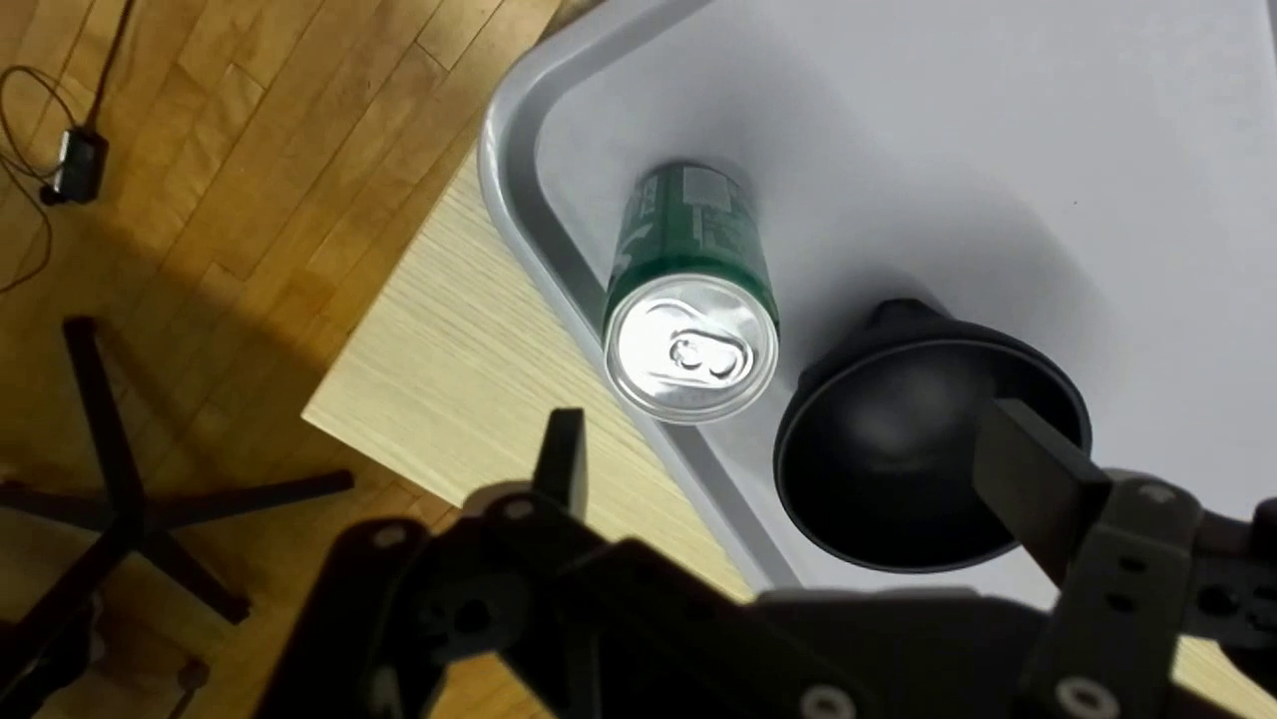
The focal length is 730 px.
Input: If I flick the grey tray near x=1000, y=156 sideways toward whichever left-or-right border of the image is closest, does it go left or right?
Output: right
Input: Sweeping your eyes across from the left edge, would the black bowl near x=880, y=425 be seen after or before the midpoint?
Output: after
